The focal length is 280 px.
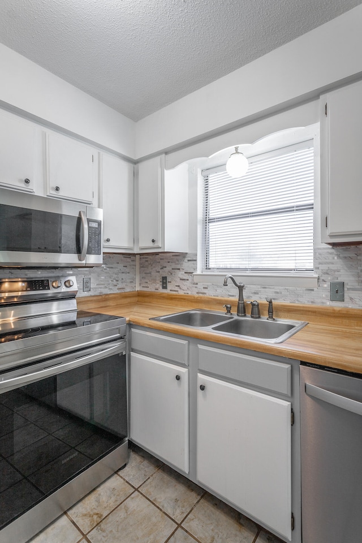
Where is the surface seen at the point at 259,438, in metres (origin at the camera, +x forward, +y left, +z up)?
(1.23, -0.35, -0.74)

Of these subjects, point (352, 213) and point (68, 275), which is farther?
point (68, 275)

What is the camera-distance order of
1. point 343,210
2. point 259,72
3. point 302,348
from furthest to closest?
point 259,72
point 343,210
point 302,348

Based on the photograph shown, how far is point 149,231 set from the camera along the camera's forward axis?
2.27 metres

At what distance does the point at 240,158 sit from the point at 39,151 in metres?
1.29

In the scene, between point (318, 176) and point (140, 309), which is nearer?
point (318, 176)

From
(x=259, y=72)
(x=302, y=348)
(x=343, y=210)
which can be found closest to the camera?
(x=302, y=348)

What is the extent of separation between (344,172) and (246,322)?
102cm

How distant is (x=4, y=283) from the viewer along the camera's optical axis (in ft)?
5.15

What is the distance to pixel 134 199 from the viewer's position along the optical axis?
239cm

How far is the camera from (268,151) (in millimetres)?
2012

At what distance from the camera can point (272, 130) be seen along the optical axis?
167 cm

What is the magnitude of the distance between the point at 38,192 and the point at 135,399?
1.46 m

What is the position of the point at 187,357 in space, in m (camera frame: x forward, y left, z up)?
(1.52, -0.04, -0.47)

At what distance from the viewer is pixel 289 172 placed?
6.35 feet

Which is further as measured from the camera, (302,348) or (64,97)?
(64,97)

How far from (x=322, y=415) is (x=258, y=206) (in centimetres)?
147

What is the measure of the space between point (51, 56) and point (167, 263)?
163cm

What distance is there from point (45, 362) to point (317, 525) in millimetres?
1354

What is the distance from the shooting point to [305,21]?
142cm

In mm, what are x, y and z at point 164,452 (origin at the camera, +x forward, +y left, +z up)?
(1629, 95, -1067)

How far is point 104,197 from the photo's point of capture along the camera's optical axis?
213 cm

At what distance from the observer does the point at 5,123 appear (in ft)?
5.17
